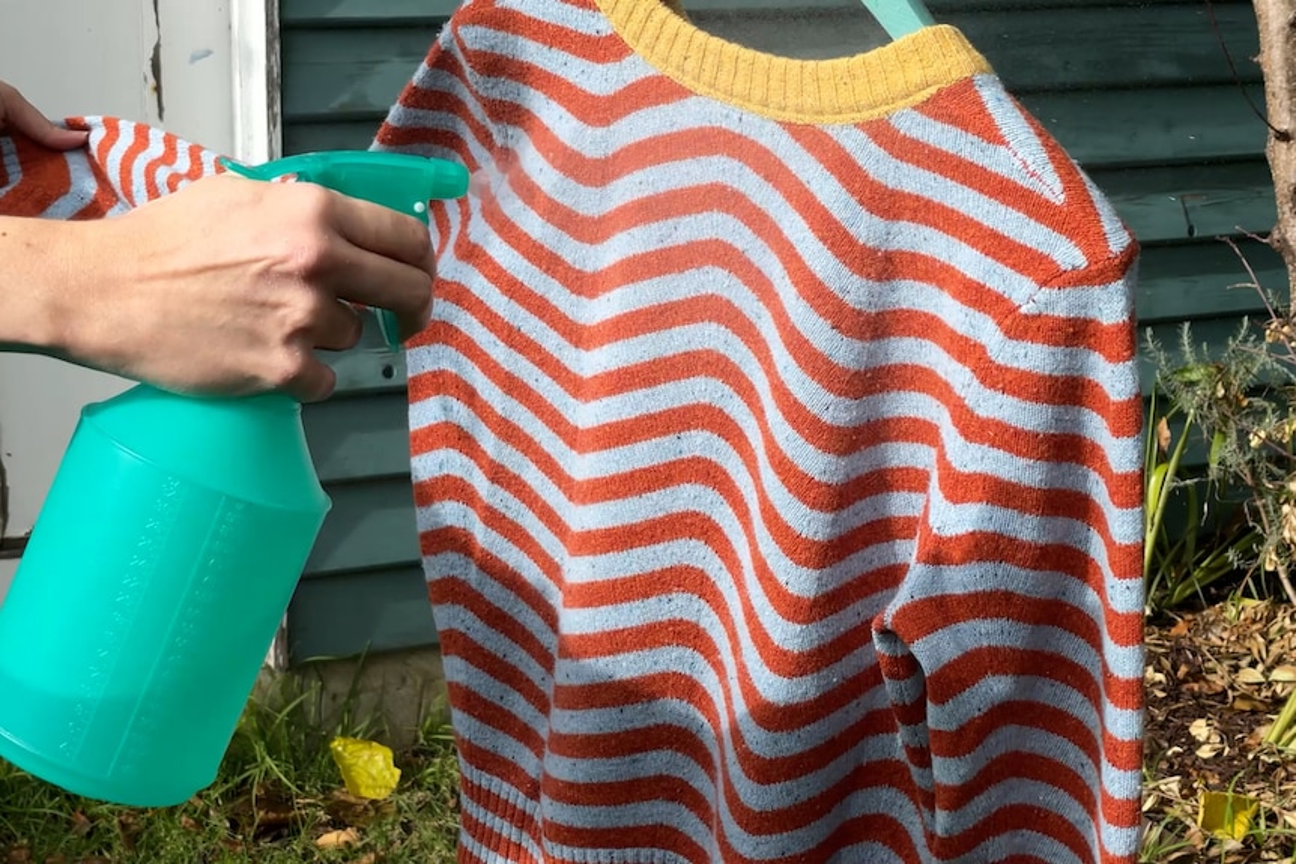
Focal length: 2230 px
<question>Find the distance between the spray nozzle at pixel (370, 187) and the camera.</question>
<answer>Approximately 85.8 centimeters.</answer>
